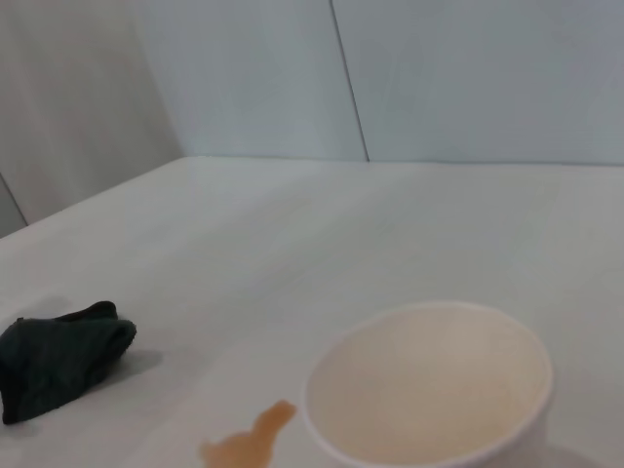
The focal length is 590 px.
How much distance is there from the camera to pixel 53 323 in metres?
0.390

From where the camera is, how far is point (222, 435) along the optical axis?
0.957 feet

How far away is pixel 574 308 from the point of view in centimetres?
31.2

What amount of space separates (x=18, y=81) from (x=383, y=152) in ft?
4.186

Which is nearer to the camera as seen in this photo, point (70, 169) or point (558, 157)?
point (558, 157)

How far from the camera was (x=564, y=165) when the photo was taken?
48.2cm

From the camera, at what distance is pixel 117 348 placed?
0.355 metres

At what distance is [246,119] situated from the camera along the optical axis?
75.5cm

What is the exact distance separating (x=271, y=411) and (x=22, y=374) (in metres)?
0.193

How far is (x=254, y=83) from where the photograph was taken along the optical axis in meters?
0.708

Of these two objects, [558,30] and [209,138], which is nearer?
[558,30]

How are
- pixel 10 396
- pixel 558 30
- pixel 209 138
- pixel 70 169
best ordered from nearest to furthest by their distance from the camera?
1. pixel 10 396
2. pixel 558 30
3. pixel 209 138
4. pixel 70 169

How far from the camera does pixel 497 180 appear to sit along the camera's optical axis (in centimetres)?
49.1

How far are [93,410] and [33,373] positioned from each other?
0.229 feet

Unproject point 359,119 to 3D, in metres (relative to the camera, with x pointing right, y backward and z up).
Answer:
(0.042, -0.612, 0.121)

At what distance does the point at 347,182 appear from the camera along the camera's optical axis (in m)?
0.593

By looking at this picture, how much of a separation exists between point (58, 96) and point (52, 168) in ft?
1.081

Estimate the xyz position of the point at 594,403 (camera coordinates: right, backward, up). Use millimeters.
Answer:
(116, -250, -70)

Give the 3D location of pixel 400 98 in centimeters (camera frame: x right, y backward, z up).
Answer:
(7.8, -56.2, 13.0)

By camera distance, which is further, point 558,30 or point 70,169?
point 70,169

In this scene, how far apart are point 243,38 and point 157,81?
0.764 feet

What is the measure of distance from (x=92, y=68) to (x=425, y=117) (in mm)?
902

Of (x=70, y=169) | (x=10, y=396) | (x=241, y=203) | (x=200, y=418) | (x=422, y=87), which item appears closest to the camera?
(x=200, y=418)
